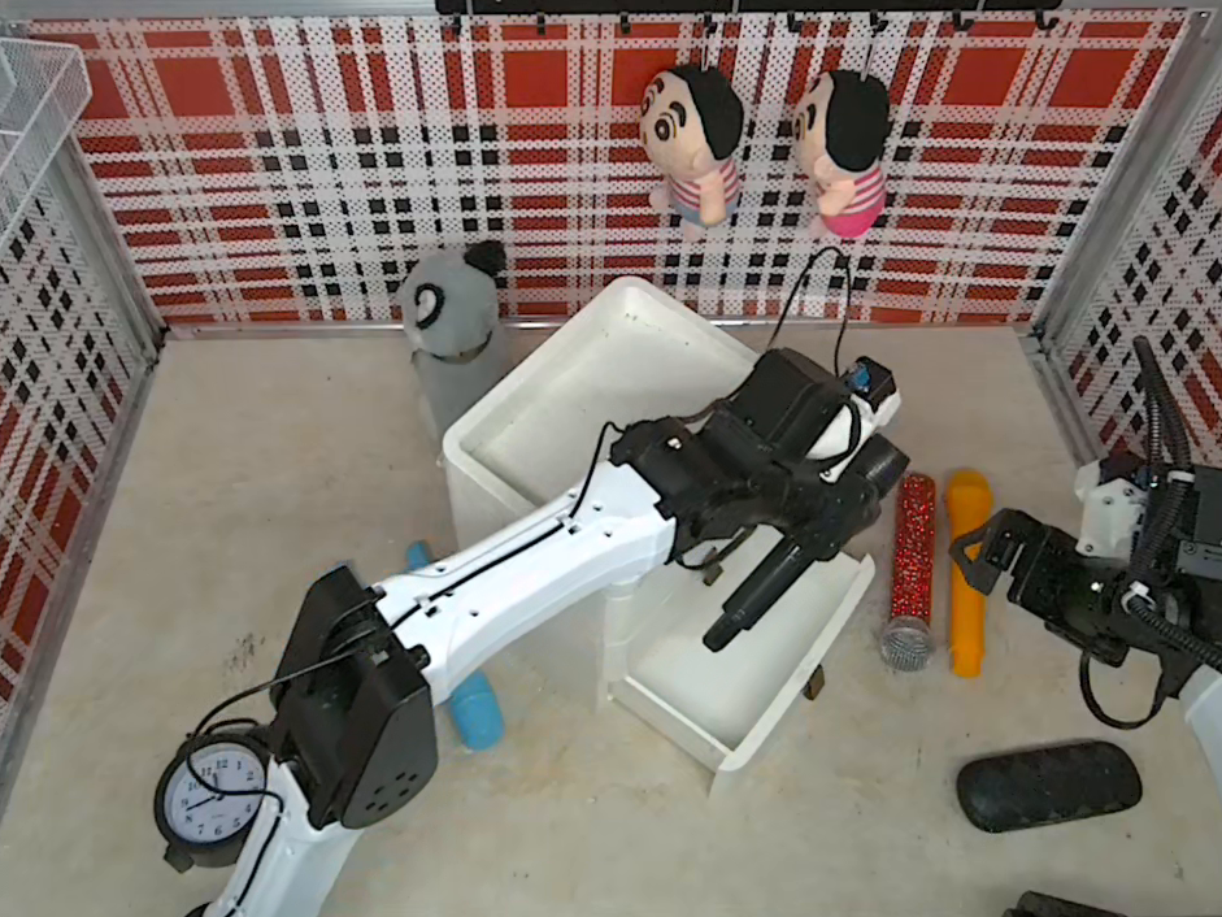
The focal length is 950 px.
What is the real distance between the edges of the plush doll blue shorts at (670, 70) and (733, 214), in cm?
16.0
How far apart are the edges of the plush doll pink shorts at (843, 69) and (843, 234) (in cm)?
16.5
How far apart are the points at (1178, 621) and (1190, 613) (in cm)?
0.9
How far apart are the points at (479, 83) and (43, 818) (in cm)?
82.1
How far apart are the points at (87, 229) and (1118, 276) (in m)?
1.22
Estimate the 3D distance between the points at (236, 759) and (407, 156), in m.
0.66
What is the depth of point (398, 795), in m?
0.53
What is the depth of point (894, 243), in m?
1.20
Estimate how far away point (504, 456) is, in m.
0.80
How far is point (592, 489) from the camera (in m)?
0.58
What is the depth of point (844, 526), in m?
0.70
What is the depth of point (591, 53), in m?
0.99
